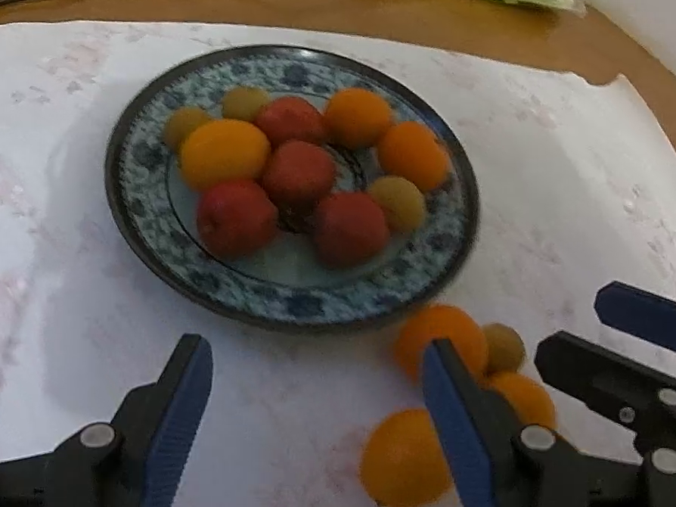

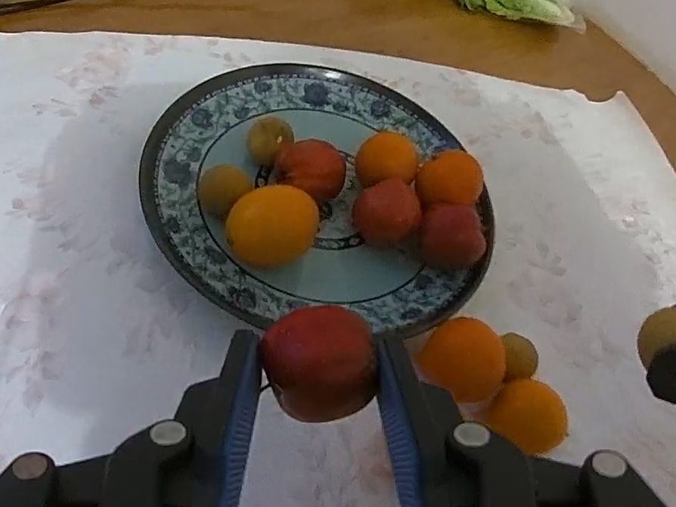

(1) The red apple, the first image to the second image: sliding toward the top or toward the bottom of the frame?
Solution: toward the bottom
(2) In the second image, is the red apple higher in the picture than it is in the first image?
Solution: no
